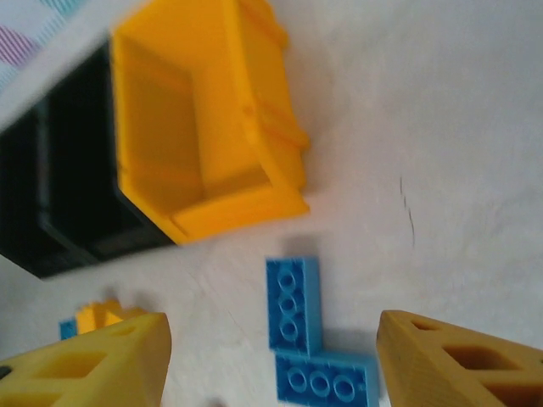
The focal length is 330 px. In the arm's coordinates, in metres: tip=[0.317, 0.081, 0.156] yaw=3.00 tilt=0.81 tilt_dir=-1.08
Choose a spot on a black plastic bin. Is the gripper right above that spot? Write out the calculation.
Black plastic bin: pixel (87, 212)
Where the gripper would land: (391, 288)
Offset right in the picture ≈ -0.273 m
Offset up in the picture ≈ 0.067 m
Picture right, in the arm's axes = (cos(yaw), sin(yaw)) = (cos(3.00), sin(3.00)) = (-0.990, 0.141)
Picture up, in the arm's axes = (-sin(yaw), cos(yaw)) = (-0.141, -0.990)
Move = offset right * picture right + offset up * picture up = -0.273 * (-0.990, 0.141) + 0.067 * (-0.141, -0.990) = (0.261, -0.105) m
New position = tip + move = (0.317, 0.081) + (0.261, -0.105) = (0.578, -0.024) m
Length of the move = sqrt(0.261^2 + (-0.105)^2) = 0.281 m
Lined up (within 0.02 m)? 0.281 >= 0.02, so no
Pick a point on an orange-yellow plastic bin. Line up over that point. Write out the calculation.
Orange-yellow plastic bin: pixel (212, 142)
Where the gripper would land: (391, 288)
Offset right in the picture ≈ -0.145 m
Offset up in the picture ≈ 0.125 m
Picture right, in the arm's axes = (cos(yaw), sin(yaw)) = (cos(3.00), sin(3.00)) = (-0.990, 0.141)
Picture up, in the arm's axes = (-sin(yaw), cos(yaw)) = (-0.141, -0.990)
Move = offset right * picture right + offset up * picture up = -0.145 * (-0.990, 0.141) + 0.125 * (-0.141, -0.990) = (0.126, -0.144) m
New position = tip + move = (0.317, 0.081) + (0.126, -0.144) = (0.443, -0.063) m
Length of the move = sqrt(0.126^2 + (-0.144)^2) = 0.191 m
Lined up before moving (within 0.02 m)? 0.191 >= 0.02, so no
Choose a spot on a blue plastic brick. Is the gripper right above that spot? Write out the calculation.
Blue plastic brick: pixel (294, 318)
Where the gripper would land: (391, 288)
Offset right in the picture ≈ -0.059 m
Offset up in the picture ≈ -0.019 m
Picture right, in the arm's axes = (cos(yaw), sin(yaw)) = (cos(3.00), sin(3.00)) = (-0.990, 0.141)
Picture up, in the arm's axes = (-sin(yaw), cos(yaw)) = (-0.141, -0.990)
Move = offset right * picture right + offset up * picture up = -0.059 * (-0.990, 0.141) + (-0.019) * (-0.141, -0.990) = (0.061, 0.010) m
New position = tip + move = (0.317, 0.081) + (0.061, 0.010) = (0.378, 0.091) m
Length of the move = sqrt(0.061^2 + 0.010^2) = 0.062 m
Lined up (within 0.02 m)? 0.062 >= 0.02, so no
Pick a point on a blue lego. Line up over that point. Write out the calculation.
Blue lego: pixel (69, 326)
Where the gripper would land: (391, 288)
Offset right in the picture ≈ -0.355 m
Offset up in the picture ≈ -0.055 m
Picture right, in the arm's axes = (cos(yaw), sin(yaw)) = (cos(3.00), sin(3.00)) = (-0.990, 0.141)
Picture up, in the arm's axes = (-sin(yaw), cos(yaw)) = (-0.141, -0.990)
Move = offset right * picture right + offset up * picture up = -0.355 * (-0.990, 0.141) + (-0.055) * (-0.141, -0.990) = (0.359, 0.004) m
New position = tip + move = (0.317, 0.081) + (0.359, 0.004) = (0.676, 0.085) m
Length of the move = sqrt(0.359^2 + 0.004^2) = 0.359 m
Lined up before moving (within 0.02 m)? 0.359 >= 0.02, so no
